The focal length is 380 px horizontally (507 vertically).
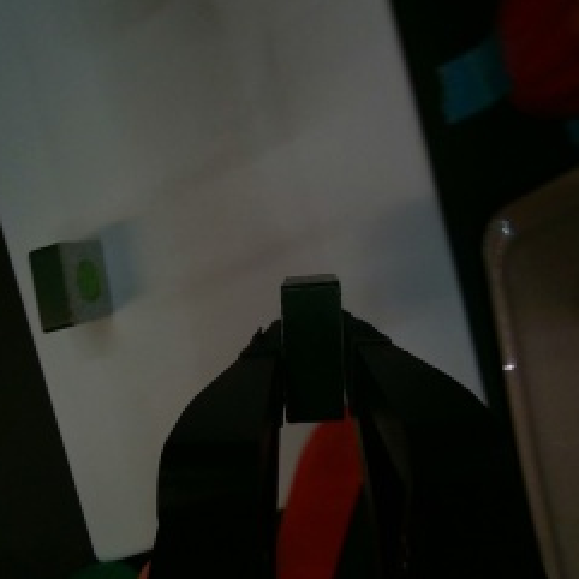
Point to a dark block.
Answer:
(311, 342)

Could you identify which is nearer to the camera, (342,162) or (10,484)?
(342,162)

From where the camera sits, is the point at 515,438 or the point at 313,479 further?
the point at 313,479

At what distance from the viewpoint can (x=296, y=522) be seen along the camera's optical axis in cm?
23.0

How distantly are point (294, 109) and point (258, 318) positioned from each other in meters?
0.09

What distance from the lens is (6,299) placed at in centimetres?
26.4

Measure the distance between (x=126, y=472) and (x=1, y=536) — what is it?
0.12 meters

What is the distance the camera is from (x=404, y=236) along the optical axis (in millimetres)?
208

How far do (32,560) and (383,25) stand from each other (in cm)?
36.2

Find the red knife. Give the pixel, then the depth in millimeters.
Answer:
(318, 496), 226 millimeters

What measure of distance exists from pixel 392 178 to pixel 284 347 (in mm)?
121

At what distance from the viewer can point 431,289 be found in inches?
8.13

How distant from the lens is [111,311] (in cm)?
24.7

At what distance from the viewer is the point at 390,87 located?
20.5 cm

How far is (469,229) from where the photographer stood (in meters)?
0.20

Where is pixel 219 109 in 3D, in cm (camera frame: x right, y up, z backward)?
(-4.1, 8.0, -22.4)

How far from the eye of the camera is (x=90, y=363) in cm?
25.4

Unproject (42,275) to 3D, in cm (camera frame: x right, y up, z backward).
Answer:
(-14.1, 0.6, -21.4)
